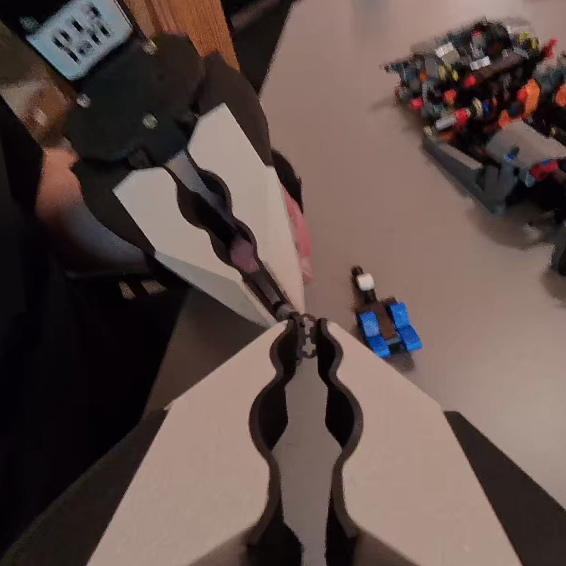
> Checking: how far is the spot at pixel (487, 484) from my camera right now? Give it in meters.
About 0.070 meters.
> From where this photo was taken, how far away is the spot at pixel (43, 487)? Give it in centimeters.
About 24.7 centimeters.
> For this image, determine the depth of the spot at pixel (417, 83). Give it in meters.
About 0.407 meters.
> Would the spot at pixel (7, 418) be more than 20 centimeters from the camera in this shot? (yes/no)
Yes.
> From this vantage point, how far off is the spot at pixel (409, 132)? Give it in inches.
About 15.5 inches.
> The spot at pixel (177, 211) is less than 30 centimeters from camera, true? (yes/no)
Yes.
